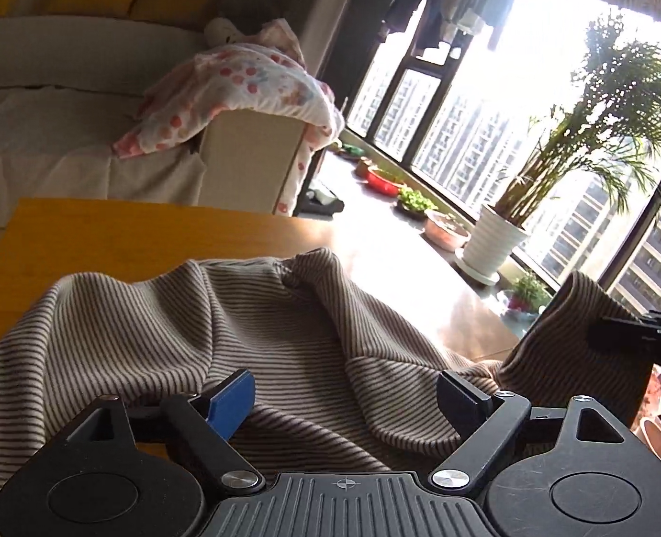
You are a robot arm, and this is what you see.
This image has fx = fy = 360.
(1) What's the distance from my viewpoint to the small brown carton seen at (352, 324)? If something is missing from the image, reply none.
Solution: none
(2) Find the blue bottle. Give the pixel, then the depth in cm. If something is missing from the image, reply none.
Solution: none
(3) Find the striped knit sweater and give the pixel. If something is missing from the image, reply none.
Solution: (257, 327)
(4) Quick check: how far is the potted palm seen at (578, 150) from the surface at (485, 162)? If something is missing from the image, reply none.
Solution: 90.6 cm
